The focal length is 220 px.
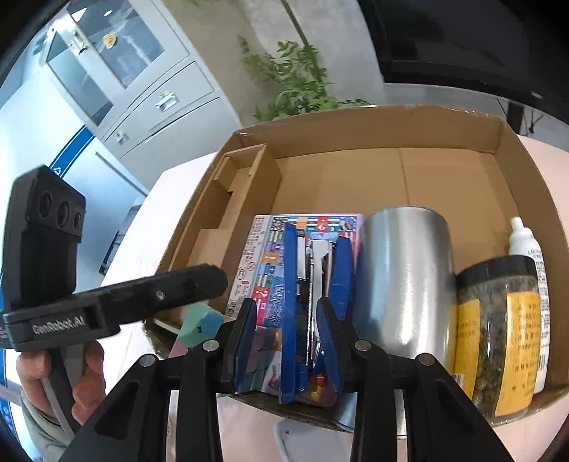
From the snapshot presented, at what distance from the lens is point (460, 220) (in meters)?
0.175

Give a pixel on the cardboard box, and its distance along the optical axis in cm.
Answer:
(391, 135), 24.1 cm

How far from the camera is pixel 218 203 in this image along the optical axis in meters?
0.304

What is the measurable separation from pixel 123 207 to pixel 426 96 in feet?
5.562

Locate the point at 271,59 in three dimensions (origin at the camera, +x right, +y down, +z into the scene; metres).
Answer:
(-0.057, -0.668, 0.574)

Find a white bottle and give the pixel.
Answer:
(522, 241)

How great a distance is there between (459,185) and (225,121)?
633 millimetres

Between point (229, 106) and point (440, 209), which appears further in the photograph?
point (229, 106)

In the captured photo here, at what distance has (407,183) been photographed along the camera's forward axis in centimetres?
22.0

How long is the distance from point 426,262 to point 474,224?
0.122 metres

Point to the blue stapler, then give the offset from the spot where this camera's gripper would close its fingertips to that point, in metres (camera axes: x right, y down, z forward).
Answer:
(290, 284), offset (0.000, -0.010, 0.024)

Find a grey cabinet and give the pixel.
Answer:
(124, 71)

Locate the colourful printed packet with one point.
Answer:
(263,256)

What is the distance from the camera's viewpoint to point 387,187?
229mm

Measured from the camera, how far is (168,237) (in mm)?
366

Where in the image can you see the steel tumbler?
(405, 277)

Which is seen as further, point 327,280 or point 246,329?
point 327,280

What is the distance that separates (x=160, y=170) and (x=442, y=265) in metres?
1.099

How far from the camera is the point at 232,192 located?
32.0 centimetres

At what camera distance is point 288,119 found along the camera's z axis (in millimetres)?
271

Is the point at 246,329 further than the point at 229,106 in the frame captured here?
No

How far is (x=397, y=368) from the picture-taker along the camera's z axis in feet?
0.215

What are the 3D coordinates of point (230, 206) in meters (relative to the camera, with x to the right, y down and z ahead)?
(-0.084, -0.059, 0.312)
